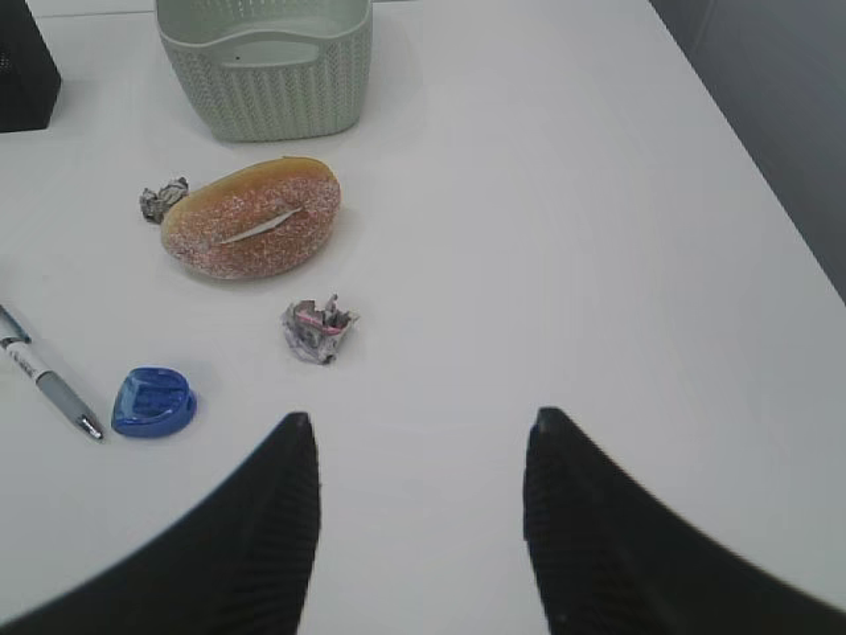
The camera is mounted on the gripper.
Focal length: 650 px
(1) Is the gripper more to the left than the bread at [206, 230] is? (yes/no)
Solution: no
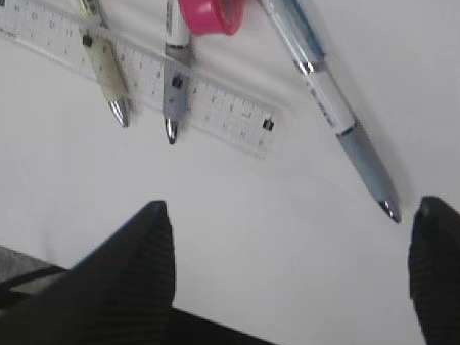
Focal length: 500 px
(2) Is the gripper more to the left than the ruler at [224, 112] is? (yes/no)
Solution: no
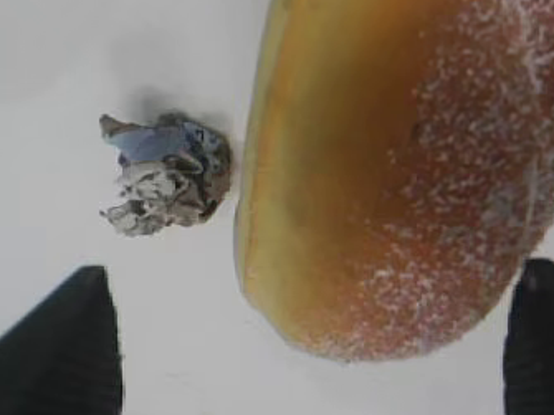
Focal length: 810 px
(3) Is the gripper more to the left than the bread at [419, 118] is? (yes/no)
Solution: yes
